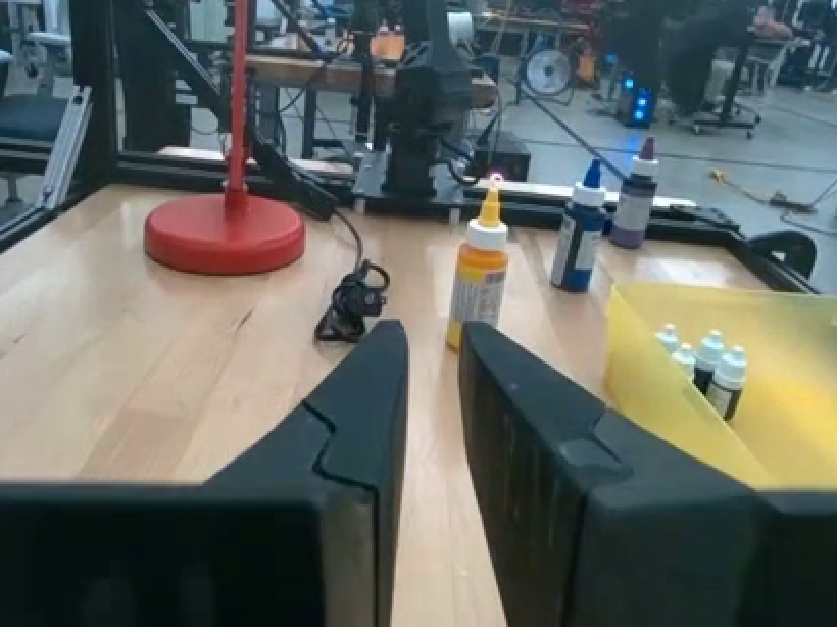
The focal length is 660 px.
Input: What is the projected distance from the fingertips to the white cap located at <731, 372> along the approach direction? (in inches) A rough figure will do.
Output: 11 inches.
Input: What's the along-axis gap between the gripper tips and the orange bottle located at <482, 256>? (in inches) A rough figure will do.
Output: 13 inches.
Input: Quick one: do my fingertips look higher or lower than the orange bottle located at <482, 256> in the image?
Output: Lower.
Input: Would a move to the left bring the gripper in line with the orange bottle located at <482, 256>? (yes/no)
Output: No.
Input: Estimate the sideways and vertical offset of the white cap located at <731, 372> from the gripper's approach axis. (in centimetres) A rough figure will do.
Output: 22 centimetres right and 16 centimetres down.
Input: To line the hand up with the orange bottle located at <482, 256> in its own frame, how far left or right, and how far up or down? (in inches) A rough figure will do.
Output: 3 inches right and 4 inches down.
